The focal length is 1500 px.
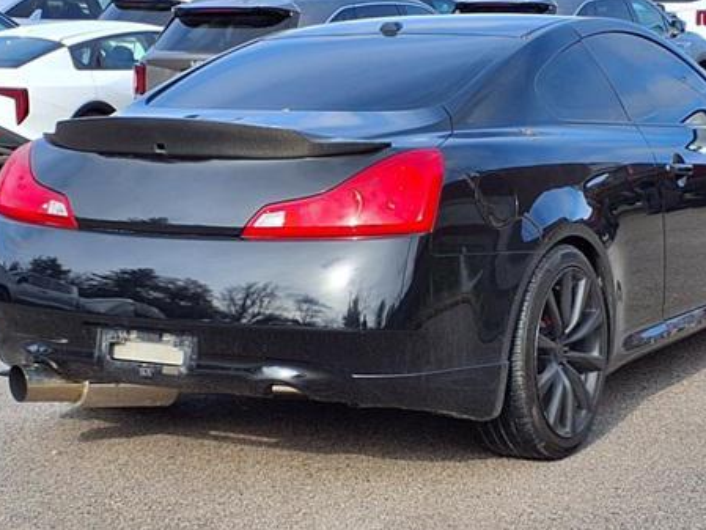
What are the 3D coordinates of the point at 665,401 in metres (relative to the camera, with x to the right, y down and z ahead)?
(1.29, 0.56, 6.17)

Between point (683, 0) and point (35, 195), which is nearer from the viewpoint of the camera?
point (35, 195)

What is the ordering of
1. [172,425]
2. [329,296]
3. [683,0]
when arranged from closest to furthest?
1. [329,296]
2. [172,425]
3. [683,0]

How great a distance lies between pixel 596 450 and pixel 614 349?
0.44 meters

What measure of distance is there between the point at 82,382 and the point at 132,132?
0.90 meters

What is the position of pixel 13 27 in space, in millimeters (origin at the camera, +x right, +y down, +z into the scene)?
(-3651, -2553, 16162)

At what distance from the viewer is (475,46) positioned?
19.3ft

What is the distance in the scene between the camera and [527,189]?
17.0 feet

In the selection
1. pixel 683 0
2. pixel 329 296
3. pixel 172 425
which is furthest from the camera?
pixel 683 0

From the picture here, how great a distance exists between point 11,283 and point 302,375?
3.65 feet

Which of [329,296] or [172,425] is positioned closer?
[329,296]

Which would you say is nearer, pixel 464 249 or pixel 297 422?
pixel 464 249

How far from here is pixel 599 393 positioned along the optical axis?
560 centimetres

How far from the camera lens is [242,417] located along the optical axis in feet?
19.3

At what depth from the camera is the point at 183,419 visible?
586cm

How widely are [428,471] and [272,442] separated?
65 cm

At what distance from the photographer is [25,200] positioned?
5208mm

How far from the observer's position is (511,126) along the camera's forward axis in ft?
17.7

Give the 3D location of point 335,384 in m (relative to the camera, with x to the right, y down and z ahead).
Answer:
(-0.05, 0.38, 4.78)

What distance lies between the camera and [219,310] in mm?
4774

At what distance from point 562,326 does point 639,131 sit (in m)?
1.14

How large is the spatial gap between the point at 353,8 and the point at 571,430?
964cm

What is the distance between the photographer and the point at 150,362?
16.2 ft
